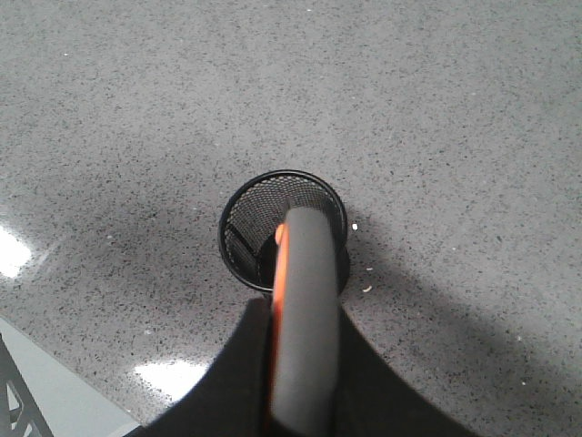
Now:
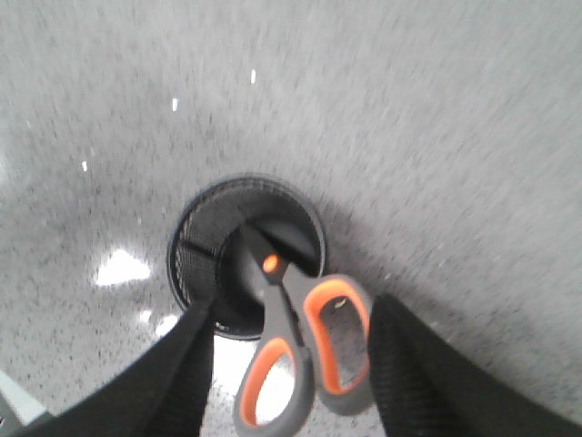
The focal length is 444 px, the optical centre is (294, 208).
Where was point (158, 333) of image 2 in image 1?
[209, 327]
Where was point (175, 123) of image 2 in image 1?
[218, 159]
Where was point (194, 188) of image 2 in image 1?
hidden
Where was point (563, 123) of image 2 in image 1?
[542, 129]
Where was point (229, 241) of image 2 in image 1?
[267, 244]
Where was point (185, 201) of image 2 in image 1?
hidden
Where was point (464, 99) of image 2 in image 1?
[456, 119]
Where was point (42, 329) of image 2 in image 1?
[106, 331]
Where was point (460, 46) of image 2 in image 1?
[448, 80]
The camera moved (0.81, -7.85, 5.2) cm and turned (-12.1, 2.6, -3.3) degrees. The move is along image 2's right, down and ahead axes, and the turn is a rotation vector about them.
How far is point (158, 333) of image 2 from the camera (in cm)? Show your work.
Match in image 1: (209, 327)
Lens distortion: small
Without the rotation = (209, 327) rotated by (12.1, -2.6, 3.3) degrees = (187, 226)
Disparity in y = 226 − 333 = -107 px
Pixels from centre = 226 − 208 = 18 px
Depth = (focal length × move down − pixels from centre × move ahead) / disparity = (444 × (-7.85) − 18 × 5.2) / (-107) = (-3485.4 − 93.6) / (-107) = -3579 / (-107) = 33.4 cm
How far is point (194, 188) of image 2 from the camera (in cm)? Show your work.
Match in image 1: hidden, so can't triangulate
Depth by eye ≈ 35.8 cm
